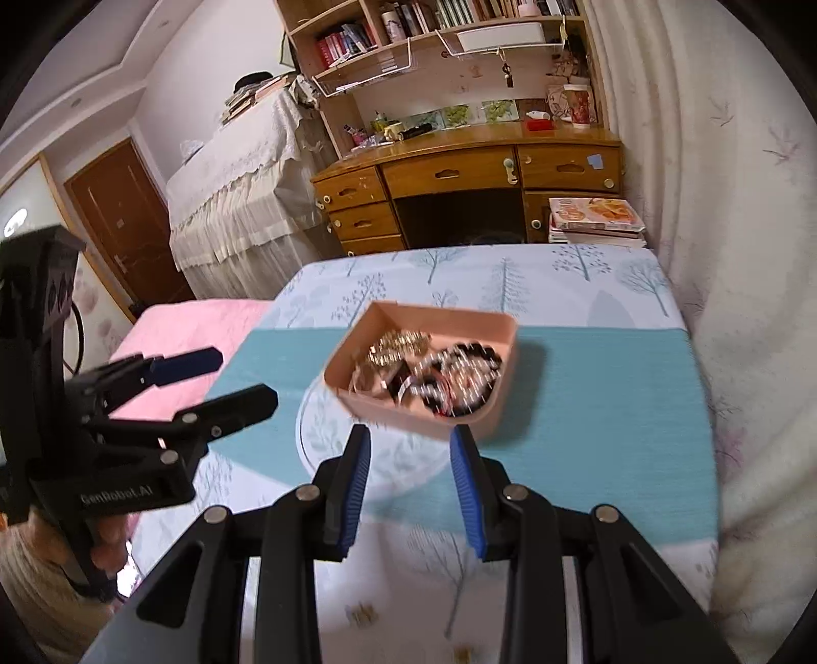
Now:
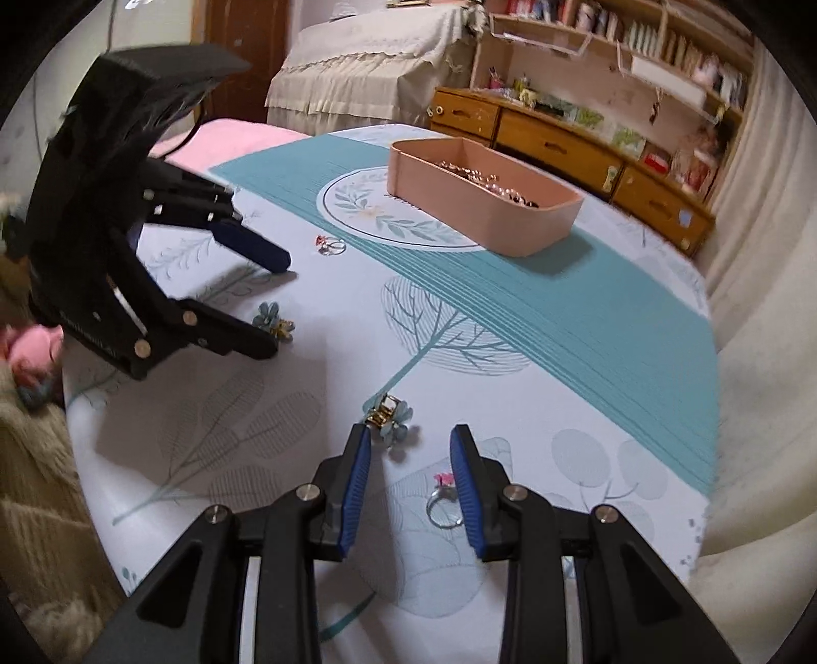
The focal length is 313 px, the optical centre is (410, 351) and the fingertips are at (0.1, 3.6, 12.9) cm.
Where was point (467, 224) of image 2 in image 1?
[434, 436]
